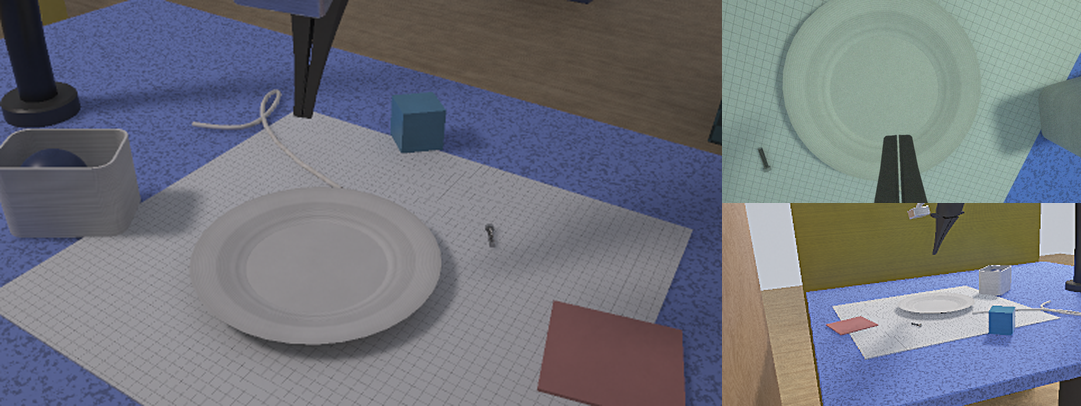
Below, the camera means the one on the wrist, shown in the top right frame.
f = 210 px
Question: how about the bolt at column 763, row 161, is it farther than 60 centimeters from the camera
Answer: no

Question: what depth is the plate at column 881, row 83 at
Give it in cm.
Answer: 24.6 centimeters

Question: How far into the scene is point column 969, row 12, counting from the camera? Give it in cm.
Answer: 23.9 centimeters

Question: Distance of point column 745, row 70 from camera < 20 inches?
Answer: yes

